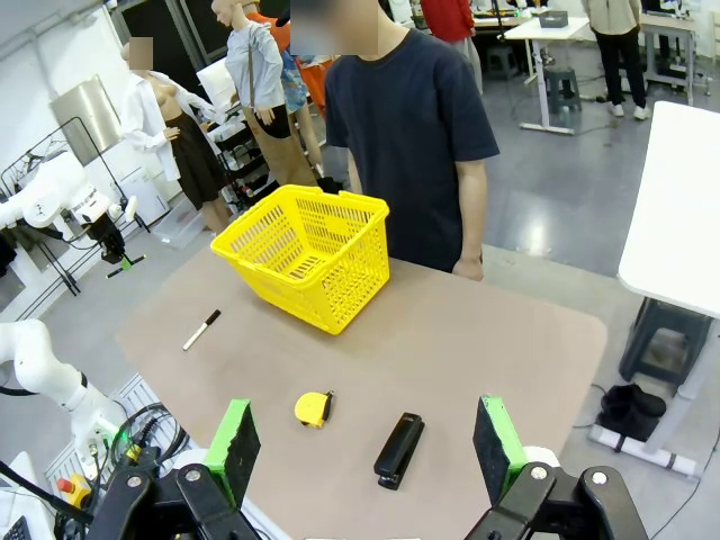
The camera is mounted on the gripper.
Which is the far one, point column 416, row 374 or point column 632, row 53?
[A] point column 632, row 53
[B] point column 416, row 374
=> A
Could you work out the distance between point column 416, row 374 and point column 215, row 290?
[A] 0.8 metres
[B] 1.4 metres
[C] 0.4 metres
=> A
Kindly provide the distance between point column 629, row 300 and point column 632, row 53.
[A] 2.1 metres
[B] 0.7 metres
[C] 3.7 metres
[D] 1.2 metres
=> A
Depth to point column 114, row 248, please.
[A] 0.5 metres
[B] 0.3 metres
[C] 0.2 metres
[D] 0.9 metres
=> D
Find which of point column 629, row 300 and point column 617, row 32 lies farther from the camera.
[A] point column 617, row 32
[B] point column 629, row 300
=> A
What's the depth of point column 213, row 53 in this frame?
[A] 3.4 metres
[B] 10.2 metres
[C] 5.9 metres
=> A
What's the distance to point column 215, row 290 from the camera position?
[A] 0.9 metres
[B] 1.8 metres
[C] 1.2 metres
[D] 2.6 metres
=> C
